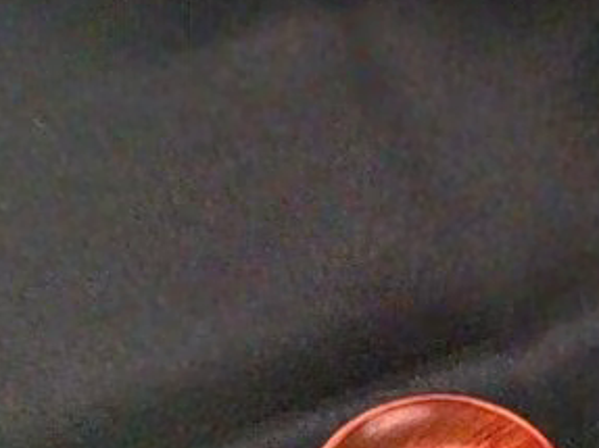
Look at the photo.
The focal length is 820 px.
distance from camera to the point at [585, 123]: 22.8cm
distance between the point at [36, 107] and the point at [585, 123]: 15.6cm
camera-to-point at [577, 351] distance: 20.6cm
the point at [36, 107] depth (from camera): 24.2cm
